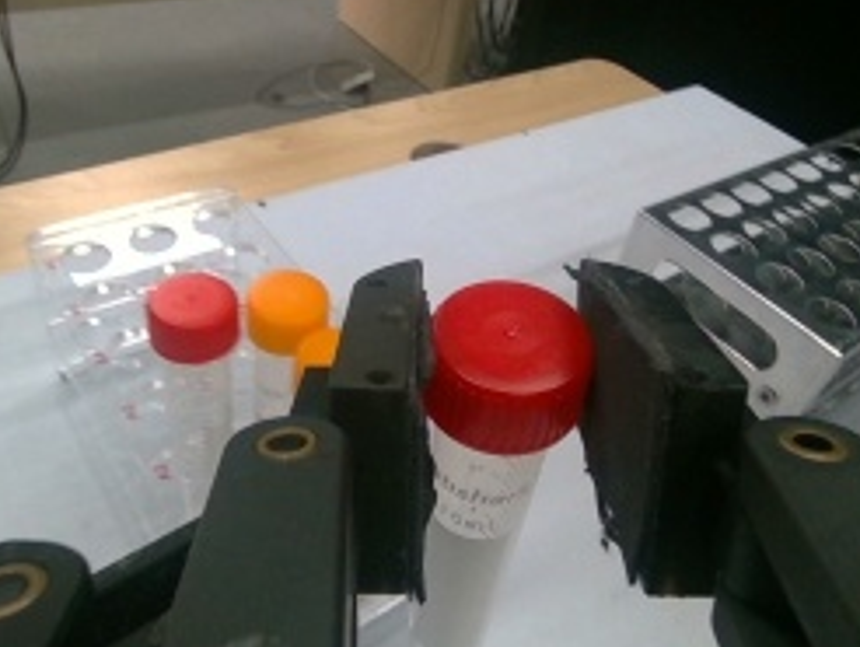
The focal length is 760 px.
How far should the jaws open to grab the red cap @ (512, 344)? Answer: Approximately 1.9 centimetres.
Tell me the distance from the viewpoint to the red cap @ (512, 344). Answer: Approximately 10.1 centimetres.
